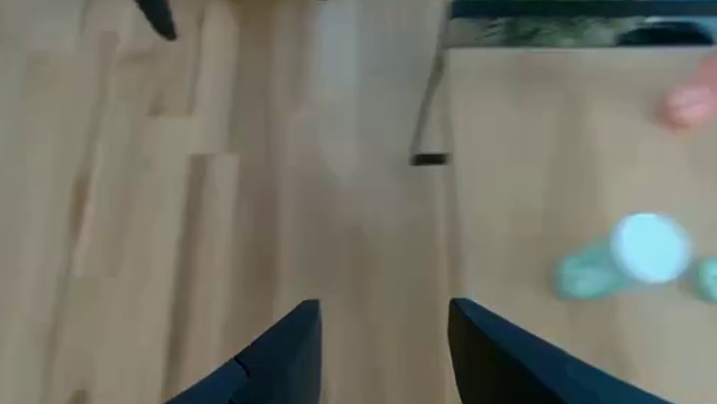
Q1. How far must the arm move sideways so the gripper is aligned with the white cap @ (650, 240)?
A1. Right by 4.0 inches

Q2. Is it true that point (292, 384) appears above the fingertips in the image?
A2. No

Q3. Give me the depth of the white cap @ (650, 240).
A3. 6.6 inches

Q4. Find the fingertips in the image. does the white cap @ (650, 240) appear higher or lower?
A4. Higher

